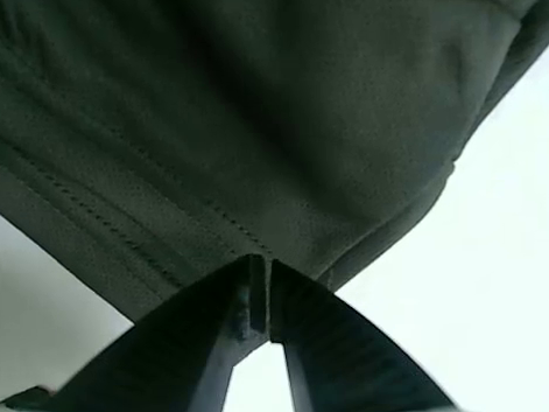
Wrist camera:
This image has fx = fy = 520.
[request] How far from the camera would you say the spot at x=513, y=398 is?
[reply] 16.2 centimetres, roughly.
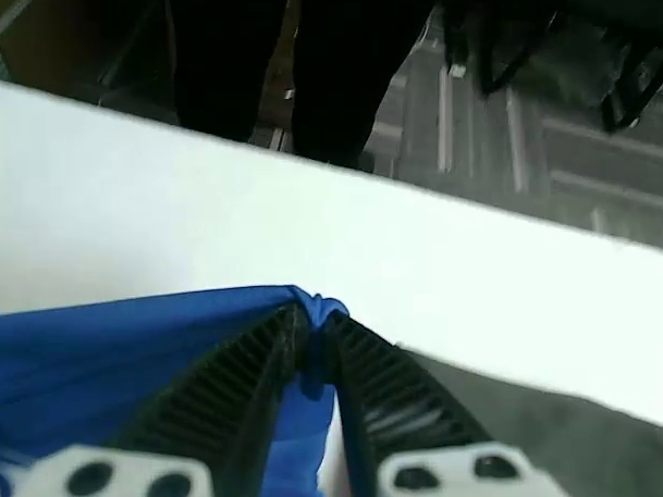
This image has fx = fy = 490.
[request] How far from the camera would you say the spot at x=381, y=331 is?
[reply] 31.9 centimetres, roughly.
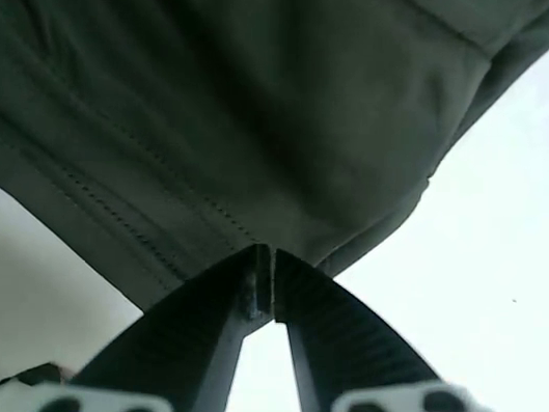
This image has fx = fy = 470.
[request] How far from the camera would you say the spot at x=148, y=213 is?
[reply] 14.2 centimetres, roughly.
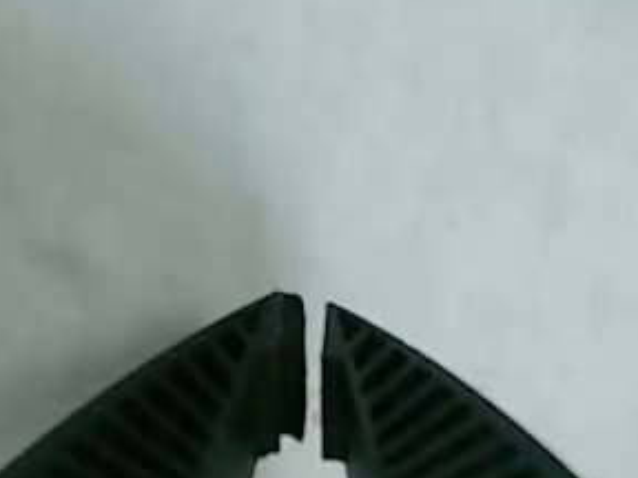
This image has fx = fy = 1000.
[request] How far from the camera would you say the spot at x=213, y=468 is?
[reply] 10.2 centimetres, roughly.
